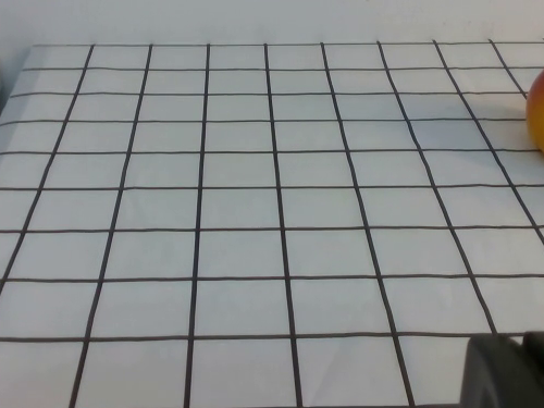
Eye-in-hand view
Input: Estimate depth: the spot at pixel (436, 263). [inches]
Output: The distance from the camera to the spot at pixel (436, 263) is 14.0in.
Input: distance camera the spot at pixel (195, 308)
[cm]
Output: The camera is separated from the spot at pixel (195, 308) by 32.4cm.
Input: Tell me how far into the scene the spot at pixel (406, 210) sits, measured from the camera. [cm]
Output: In camera coordinates, the spot at pixel (406, 210) has a depth of 39.0cm.
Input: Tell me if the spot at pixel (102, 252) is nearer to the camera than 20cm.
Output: no
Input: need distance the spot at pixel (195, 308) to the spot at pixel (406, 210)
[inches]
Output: The distance separating the spot at pixel (195, 308) and the spot at pixel (406, 210) is roughly 5.6in.
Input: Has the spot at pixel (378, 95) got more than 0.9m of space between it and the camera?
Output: no
